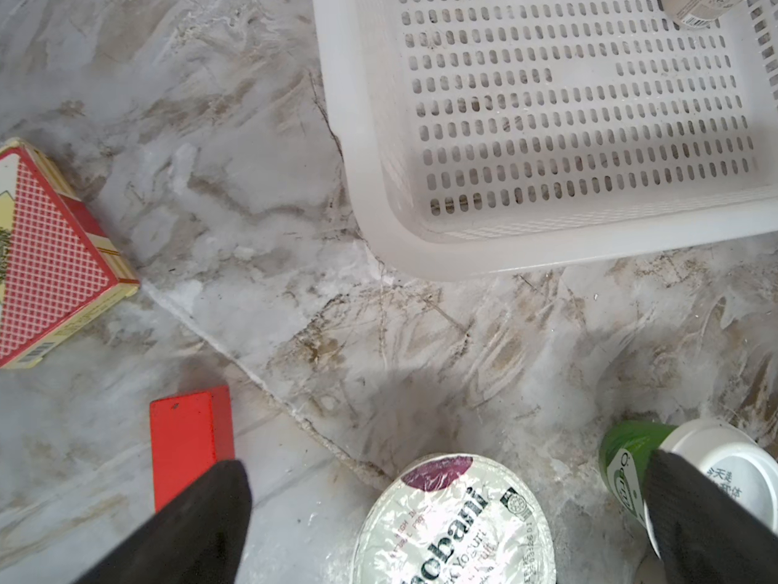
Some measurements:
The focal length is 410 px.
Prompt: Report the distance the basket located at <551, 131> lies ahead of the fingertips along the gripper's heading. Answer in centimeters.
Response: About 22.0 centimeters, forward only.

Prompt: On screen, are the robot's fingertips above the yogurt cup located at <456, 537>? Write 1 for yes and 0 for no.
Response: 1.

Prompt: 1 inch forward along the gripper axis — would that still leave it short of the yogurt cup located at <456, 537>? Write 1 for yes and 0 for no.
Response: 1

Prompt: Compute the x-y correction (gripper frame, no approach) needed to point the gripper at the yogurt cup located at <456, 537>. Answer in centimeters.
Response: It's 0.3 centimeters right and 11.0 centimeters down.

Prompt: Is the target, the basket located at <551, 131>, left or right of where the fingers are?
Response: I'm going with right.

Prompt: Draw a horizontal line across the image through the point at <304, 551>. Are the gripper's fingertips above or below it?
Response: The gripper's fingertips appear above the point at <304, 551> in the image.

